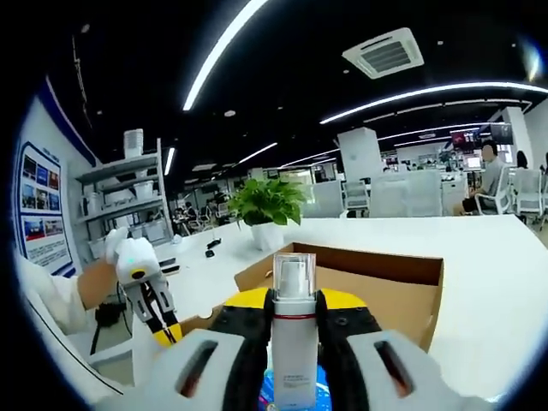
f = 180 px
Operator: distance camera pixel column 396, row 87
Answer in cm. Roughly is fine. Leave out the unit.
Robot: 227
Operator: From the camera's point of view, which is nearer: pixel column 384, row 90 or pixel column 374, row 165?
Robot: pixel column 384, row 90
Operator: What distance separates pixel column 295, row 283 from the camera? Answer in cm. Roughly is fine. Leave out the unit.
Robot: 11
